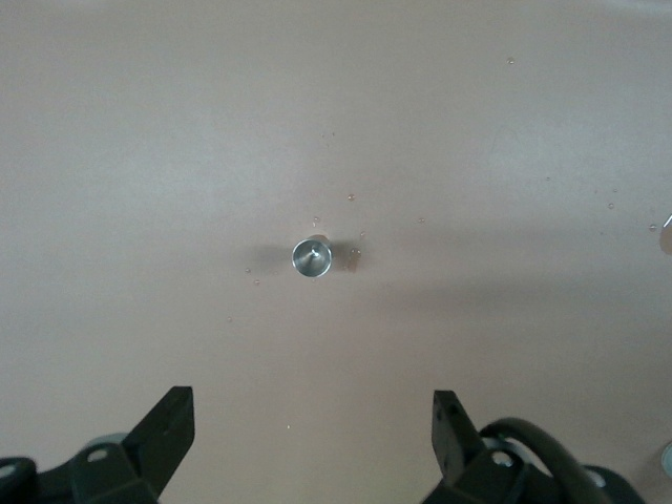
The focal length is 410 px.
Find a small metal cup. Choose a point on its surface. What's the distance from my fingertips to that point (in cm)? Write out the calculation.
Where the fingertips would meet: at (313, 410), depth ≈ 16.4 cm
Small metal cup: at (311, 256), depth ≈ 61.4 cm
Forward = object depth - fingertip depth = 61.4 - 16.4 = 45.0 cm
Right of the fingertips ≈ -3.2 cm
Down from the fingertips ≈ -6.2 cm
Distance = √(forward² + right² + down²) = √(45.0² + (-3.2)² + (-6.2)²) = 45.5 cm
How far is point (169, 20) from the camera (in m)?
0.58
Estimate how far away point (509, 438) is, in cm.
25.5
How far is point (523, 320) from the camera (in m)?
0.64
